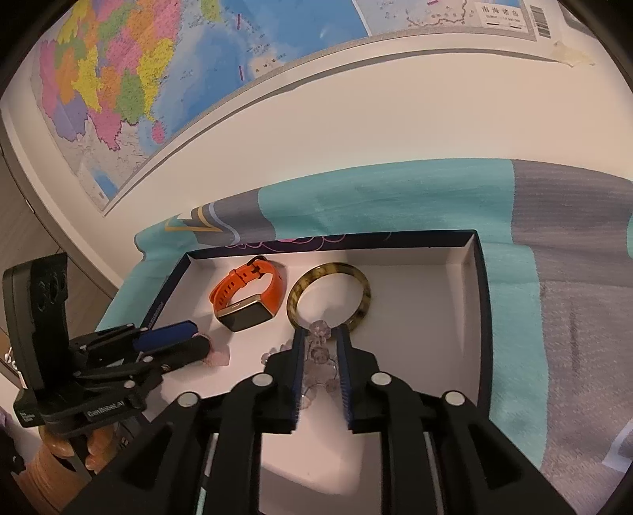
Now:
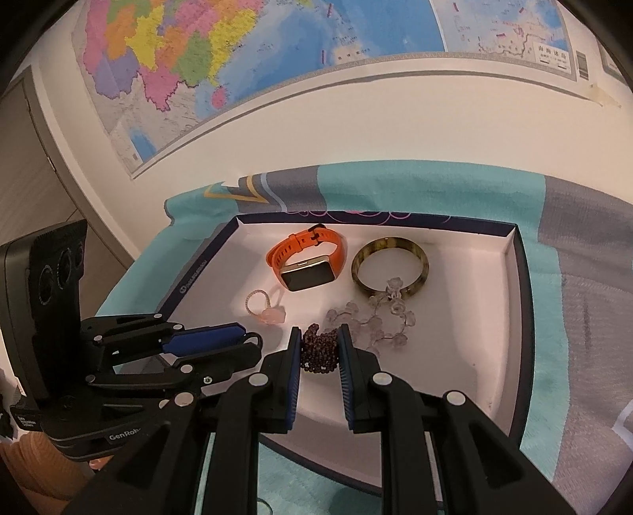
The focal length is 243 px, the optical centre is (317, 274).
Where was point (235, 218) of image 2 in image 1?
[186, 255]
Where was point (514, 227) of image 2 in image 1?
[473, 233]
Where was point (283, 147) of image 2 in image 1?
[224, 174]
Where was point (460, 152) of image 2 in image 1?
[405, 149]
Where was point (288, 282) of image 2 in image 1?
[230, 323]
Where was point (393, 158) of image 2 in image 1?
[332, 169]
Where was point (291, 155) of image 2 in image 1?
[233, 181]
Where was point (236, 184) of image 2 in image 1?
[189, 216]
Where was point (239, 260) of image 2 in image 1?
[193, 298]
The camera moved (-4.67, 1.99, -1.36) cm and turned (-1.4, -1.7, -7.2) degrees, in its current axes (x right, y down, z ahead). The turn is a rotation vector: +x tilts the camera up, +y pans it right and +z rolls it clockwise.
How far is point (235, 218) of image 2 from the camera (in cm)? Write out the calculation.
In image 1: (186, 255)
Lens distortion: too large to triangulate
Depth ~ 28.4 cm
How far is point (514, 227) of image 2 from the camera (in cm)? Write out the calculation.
In image 1: (473, 233)
Lens distortion: too large to triangulate
Depth ~ 13.6 cm
